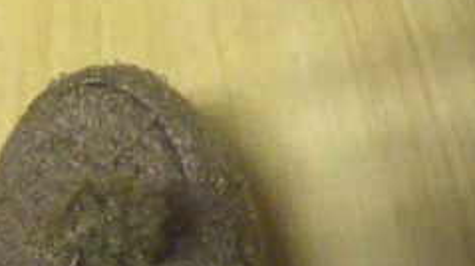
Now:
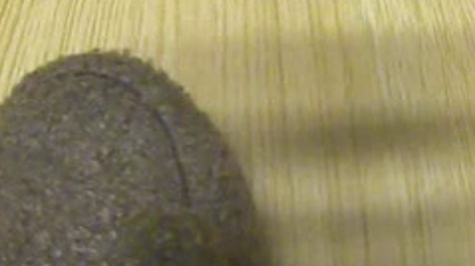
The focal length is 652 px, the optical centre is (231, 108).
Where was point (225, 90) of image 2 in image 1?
out of view
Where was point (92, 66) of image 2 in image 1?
out of view
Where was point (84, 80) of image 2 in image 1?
out of view
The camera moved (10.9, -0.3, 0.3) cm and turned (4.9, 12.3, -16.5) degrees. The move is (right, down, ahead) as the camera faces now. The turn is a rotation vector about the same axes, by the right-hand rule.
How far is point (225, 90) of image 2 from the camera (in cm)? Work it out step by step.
Same point in image 1: out of view, so can't triangulate
Estimated depth ~ 22.6 cm
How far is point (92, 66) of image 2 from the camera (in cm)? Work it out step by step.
Same point in image 1: out of view, so can't triangulate
Estimated depth ~ 17.2 cm
